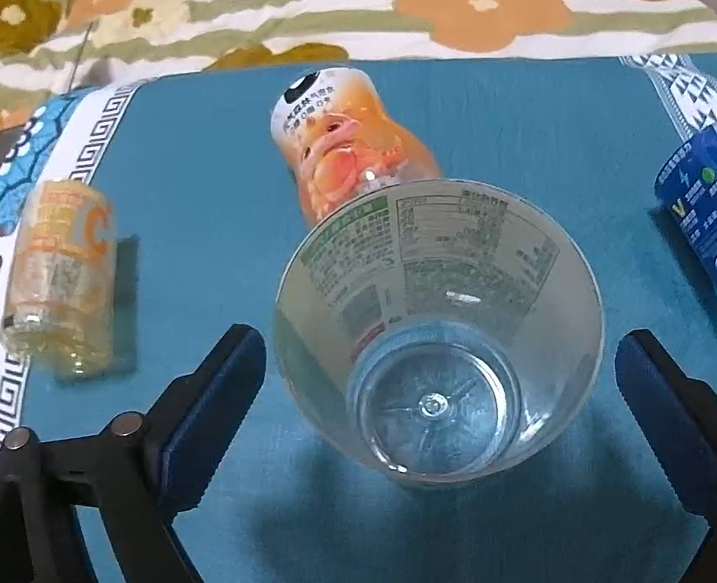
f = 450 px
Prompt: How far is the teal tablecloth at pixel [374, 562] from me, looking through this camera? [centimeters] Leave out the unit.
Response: 15.2

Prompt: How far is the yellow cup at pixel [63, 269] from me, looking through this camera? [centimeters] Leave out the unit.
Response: 17.0

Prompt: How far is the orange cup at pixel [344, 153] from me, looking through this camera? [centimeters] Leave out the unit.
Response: 16.4

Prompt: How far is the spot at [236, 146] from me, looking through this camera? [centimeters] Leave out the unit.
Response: 25.6

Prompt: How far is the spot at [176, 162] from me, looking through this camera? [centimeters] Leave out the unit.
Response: 25.7

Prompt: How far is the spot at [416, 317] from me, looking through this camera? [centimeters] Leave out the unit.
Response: 15.5

